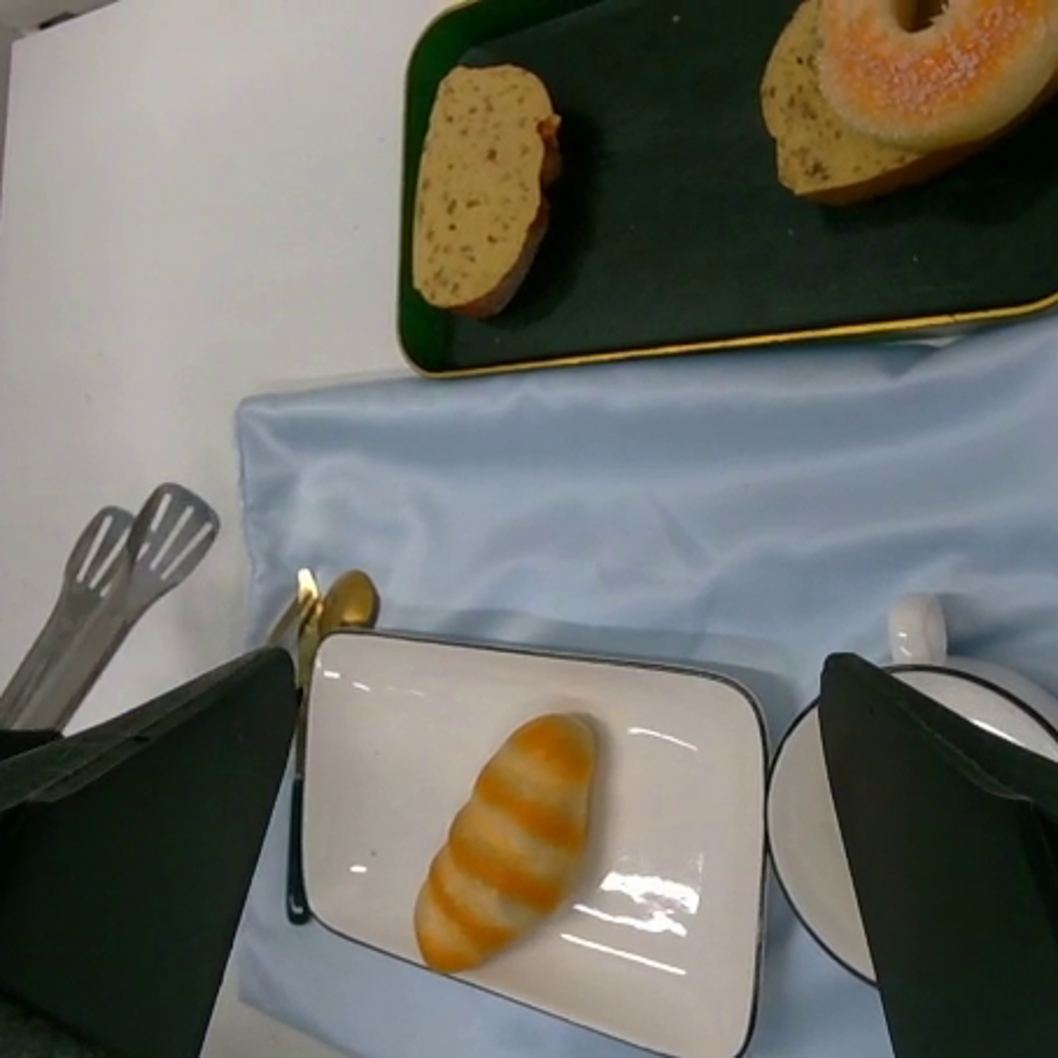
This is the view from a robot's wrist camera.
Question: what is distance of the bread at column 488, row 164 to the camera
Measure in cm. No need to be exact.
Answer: 42 centimeters.

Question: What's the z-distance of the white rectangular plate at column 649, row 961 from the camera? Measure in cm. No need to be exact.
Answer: 37 centimeters.

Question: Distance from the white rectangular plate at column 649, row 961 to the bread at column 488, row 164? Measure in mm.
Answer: 355 millimeters.

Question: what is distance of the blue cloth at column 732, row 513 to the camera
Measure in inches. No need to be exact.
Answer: 15 inches.

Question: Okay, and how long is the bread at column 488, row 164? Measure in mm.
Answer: 111 millimeters.

